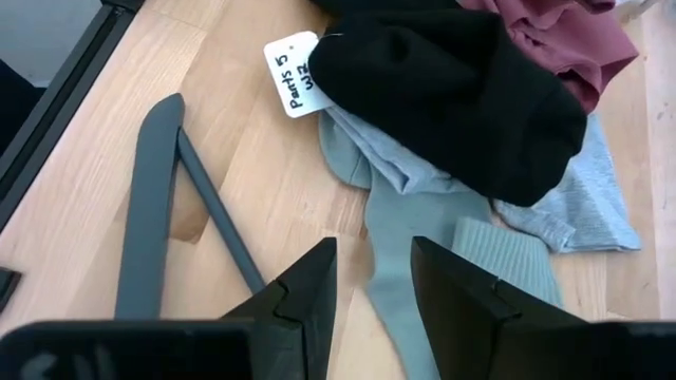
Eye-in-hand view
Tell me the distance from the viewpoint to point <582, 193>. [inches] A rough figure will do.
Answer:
Estimated at 10 in.
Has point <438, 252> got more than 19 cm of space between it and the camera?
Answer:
no
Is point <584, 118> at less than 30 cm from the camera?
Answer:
yes
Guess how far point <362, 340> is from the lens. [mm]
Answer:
The depth is 200 mm.
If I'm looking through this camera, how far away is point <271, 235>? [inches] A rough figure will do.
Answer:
Point <271, 235> sits about 8 in away.
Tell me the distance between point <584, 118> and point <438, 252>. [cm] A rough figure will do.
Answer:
roughly 16 cm
